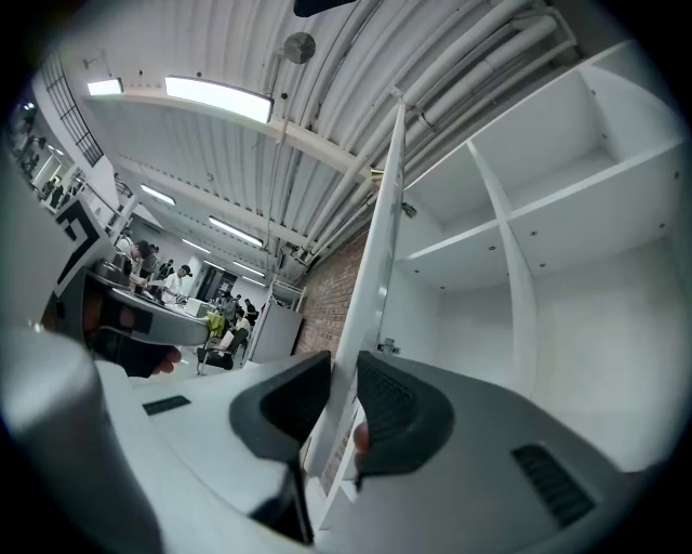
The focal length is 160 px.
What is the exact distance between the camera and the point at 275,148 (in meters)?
1.433

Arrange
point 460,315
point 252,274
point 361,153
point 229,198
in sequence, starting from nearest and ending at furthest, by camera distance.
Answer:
point 460,315 < point 361,153 < point 229,198 < point 252,274

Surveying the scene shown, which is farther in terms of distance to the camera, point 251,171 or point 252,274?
point 252,274

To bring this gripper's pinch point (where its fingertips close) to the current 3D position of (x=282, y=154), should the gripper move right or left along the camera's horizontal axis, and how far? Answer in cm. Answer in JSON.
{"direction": "left", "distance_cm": 67.8}

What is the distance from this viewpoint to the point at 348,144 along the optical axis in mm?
1257

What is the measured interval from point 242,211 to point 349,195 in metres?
2.265

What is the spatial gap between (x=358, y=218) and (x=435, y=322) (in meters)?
1.397

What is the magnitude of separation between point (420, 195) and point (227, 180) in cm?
279.1

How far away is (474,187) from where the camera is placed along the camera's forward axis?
41.9 centimetres

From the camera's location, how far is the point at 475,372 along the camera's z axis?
1.020 feet

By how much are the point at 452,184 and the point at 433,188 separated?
0.068 m

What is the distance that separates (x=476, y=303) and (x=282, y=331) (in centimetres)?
214.9

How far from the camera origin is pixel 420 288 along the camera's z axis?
45.6 centimetres

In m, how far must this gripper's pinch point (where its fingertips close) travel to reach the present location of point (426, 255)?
0.320

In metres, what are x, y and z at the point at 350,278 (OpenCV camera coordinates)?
(0.038, 0.051, 1.422)

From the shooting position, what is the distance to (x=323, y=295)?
1.942 m

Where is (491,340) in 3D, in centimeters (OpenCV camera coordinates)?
(36.2, 16.9, 31.1)

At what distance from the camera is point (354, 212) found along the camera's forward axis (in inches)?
62.46

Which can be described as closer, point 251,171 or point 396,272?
point 396,272

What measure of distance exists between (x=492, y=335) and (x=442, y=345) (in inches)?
5.97

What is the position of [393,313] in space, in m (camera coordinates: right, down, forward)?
(0.115, 0.101, 0.391)

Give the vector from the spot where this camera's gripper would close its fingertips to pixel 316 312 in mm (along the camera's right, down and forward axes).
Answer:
(-361, 425, 1825)

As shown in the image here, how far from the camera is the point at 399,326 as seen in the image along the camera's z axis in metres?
0.392

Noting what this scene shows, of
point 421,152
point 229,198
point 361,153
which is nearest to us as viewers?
point 421,152

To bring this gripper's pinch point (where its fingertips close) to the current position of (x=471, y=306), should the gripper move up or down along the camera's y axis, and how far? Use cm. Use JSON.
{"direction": "down", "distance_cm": 4.4}

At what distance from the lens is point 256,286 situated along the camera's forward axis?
4246mm
